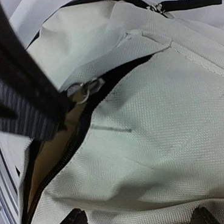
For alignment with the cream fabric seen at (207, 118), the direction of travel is right.
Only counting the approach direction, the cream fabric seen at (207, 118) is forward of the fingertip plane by 24 millimetres.
